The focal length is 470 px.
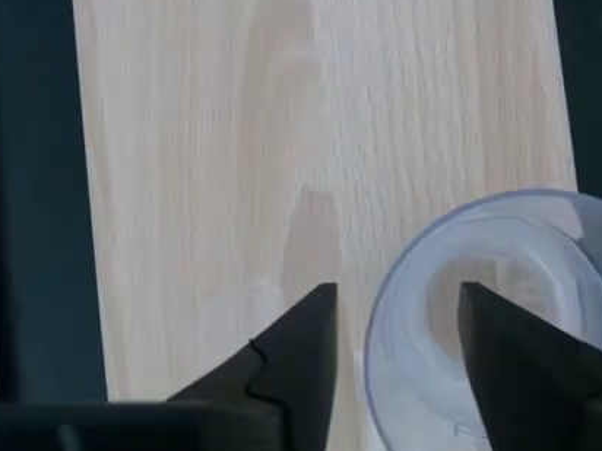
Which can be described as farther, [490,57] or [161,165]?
[161,165]

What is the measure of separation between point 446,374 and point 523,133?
0.314ft

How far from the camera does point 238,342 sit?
192mm

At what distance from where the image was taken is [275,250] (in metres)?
0.191

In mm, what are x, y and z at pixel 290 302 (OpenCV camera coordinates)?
(-4, 30, 188)

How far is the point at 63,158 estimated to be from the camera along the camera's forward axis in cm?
26.0

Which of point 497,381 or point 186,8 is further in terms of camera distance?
point 186,8

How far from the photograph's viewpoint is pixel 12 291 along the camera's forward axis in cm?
26.5

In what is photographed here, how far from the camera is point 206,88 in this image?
20.2 centimetres

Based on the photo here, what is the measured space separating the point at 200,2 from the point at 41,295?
0.169 metres

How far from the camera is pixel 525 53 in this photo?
0.177 metres

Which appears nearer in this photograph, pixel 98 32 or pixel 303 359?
pixel 303 359

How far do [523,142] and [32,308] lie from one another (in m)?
0.252

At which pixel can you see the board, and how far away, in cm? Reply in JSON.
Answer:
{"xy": [208, 133], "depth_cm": 20.1}

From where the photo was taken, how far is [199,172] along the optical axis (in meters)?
0.200

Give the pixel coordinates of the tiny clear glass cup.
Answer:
[573, 323]

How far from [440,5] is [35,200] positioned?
8.73 inches

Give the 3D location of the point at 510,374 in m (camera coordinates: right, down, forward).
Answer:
(0.034, 0.025, 0.074)

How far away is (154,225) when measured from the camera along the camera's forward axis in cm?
20.2
